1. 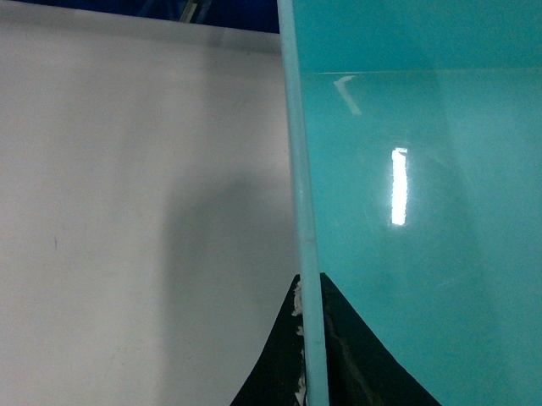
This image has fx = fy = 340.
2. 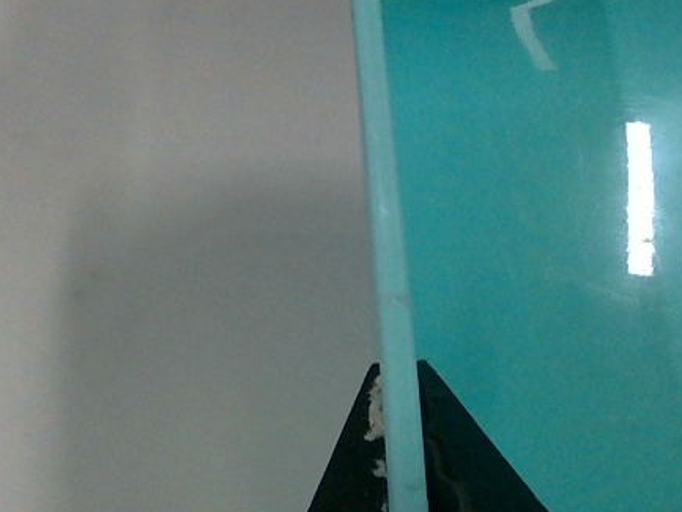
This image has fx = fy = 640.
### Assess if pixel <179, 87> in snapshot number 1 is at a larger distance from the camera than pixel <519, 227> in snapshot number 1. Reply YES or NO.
YES.

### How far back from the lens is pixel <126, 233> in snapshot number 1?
As far as I can tell, pixel <126, 233> in snapshot number 1 is 257 mm from the camera.

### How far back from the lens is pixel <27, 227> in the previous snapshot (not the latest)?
Pixel <27, 227> in the previous snapshot (not the latest) has a depth from the camera of 251 mm.

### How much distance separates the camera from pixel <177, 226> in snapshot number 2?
From the lens, pixel <177, 226> in snapshot number 2 is about 270 mm away.

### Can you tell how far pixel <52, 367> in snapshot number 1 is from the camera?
In camera coordinates, pixel <52, 367> in snapshot number 1 has a depth of 217 mm.

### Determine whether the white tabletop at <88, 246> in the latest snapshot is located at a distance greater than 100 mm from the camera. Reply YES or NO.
YES.

